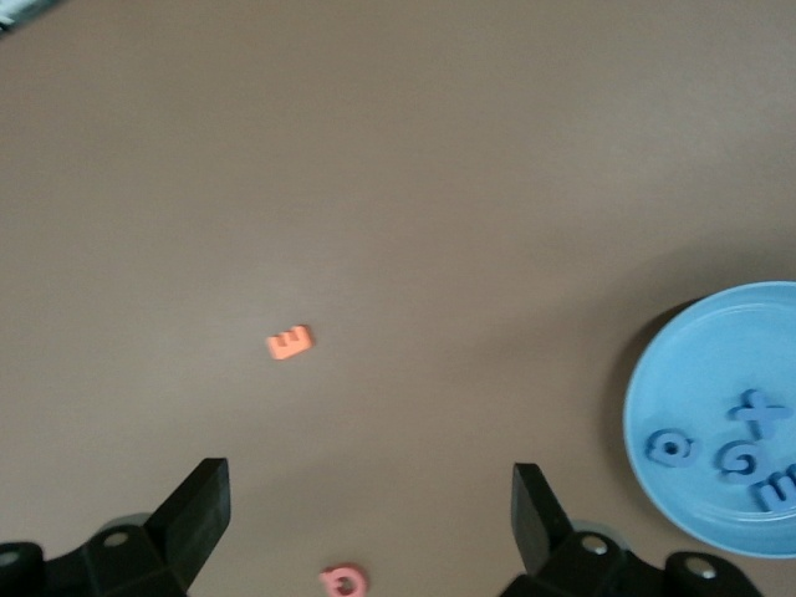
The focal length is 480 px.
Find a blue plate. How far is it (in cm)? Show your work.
Position in the image: (712, 392)
Edge pixels: (710, 297), (710, 542)
Size in the image = 542 - 297 = 245 px
Physical size: about 17.8 cm
Distance = focal length * physical size / size in the image = 480 * 17.8 / 245 = 34.9 cm
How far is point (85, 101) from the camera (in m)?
0.42
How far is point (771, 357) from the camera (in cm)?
35.2
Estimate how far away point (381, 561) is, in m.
0.41
